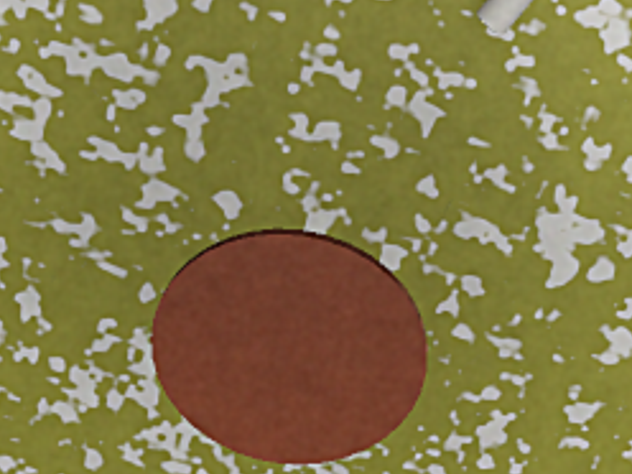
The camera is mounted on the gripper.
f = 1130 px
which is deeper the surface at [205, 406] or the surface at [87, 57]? surface at [205, 406]
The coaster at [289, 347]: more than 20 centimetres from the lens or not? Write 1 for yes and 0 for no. 1
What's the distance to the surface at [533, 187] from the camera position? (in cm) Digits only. 36
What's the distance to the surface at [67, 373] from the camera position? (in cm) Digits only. 42
